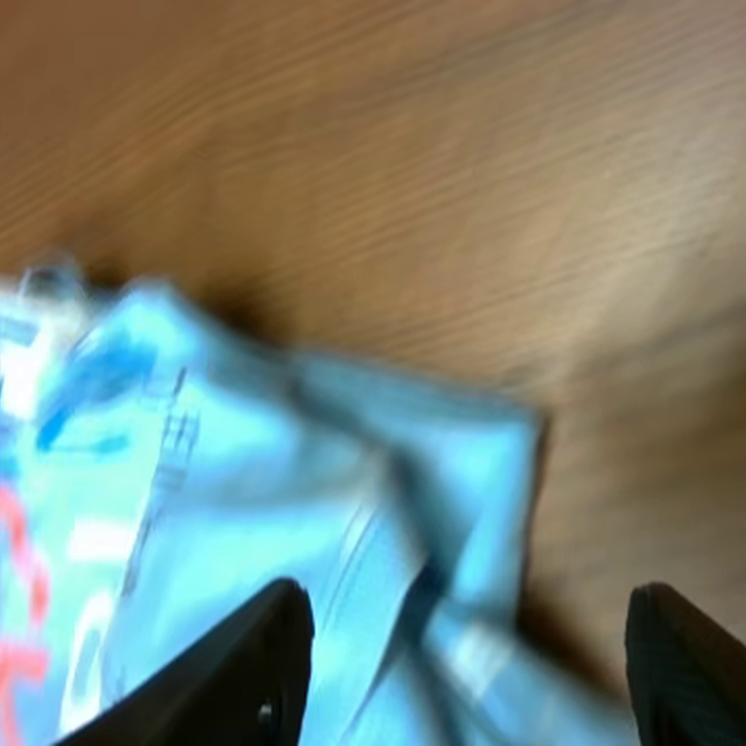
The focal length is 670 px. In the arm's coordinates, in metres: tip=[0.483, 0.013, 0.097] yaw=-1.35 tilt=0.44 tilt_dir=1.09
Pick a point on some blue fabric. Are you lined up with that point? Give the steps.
Blue fabric: pixel (220, 465)
Spot straight below the gripper: (589, 443)
Error right in the picture: about -0.094 m
Error up in the picture: about -0.005 m
Picture right, in the arm's axes = (cos(yaw), sin(yaw)) = (cos(-1.35), sin(-1.35)) = (0.219, -0.976)
Picture up, in the arm's axes = (-sin(yaw), cos(yaw)) = (0.976, 0.219)
Move = error right * picture right + error up * picture up = -0.094 * (0.219, -0.976) + (-0.005) * (0.976, 0.219) = (-0.025, 0.091) m
Target = tip + move = (0.483, 0.013) + (-0.025, 0.091) = (0.458, 0.104) m
Length of the move = sqrt((-0.025)^2 + 0.091^2) = 0.094 m
Lined up (within 0.02 m)? 0.094 >= 0.02, so no
